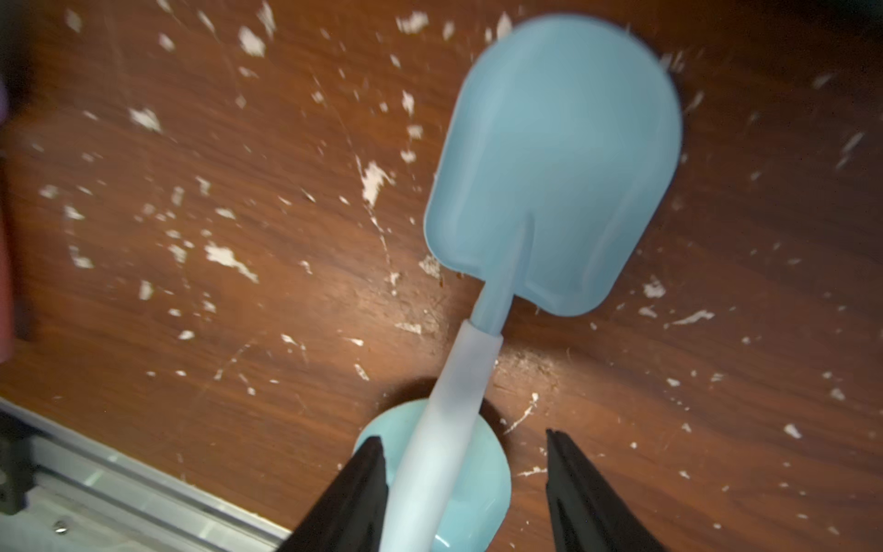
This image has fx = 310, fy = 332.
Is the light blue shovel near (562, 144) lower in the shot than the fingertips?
no

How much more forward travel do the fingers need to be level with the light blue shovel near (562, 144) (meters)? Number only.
0.077

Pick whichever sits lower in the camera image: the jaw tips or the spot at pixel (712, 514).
the spot at pixel (712, 514)

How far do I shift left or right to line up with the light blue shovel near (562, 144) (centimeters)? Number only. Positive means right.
4.3

